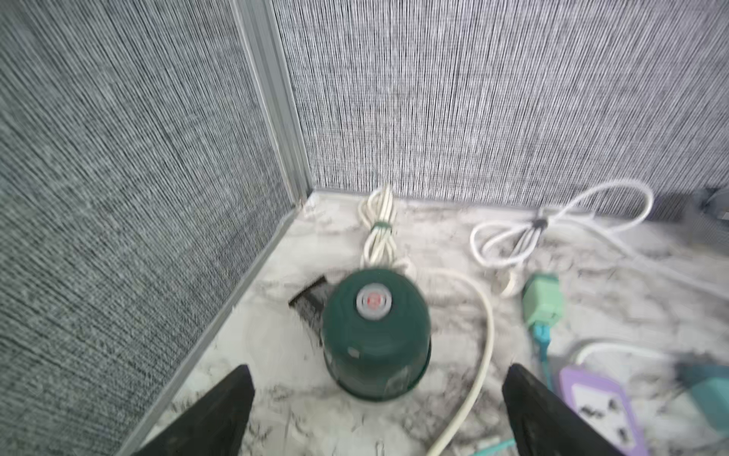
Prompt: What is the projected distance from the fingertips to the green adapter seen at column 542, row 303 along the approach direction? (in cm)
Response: Roughly 13.1 cm ahead of the tips.

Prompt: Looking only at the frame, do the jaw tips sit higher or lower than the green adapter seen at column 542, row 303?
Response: The jaw tips are lower in the frame.

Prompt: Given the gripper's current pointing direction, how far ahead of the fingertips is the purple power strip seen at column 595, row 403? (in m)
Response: About 0.054 m along the axis.

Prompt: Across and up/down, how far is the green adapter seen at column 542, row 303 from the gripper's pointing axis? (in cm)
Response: To center the green adapter seen at column 542, row 303 on the tool axis, the gripper moves 16.6 cm to the right and 8.2 cm down.

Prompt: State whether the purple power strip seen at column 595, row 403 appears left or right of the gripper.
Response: The answer is right.

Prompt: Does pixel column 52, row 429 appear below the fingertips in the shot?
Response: Yes.

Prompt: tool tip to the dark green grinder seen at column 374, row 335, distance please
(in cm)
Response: roughly 6.7 cm

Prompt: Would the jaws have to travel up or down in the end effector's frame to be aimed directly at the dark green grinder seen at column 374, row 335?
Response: In gripper coordinates, pointing straight at the dark green grinder seen at column 374, row 335 requires the gripper to move down.

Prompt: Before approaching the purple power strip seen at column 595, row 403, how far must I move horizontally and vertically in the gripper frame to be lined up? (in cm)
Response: You'd move 16.9 cm to the right and 10.7 cm down.

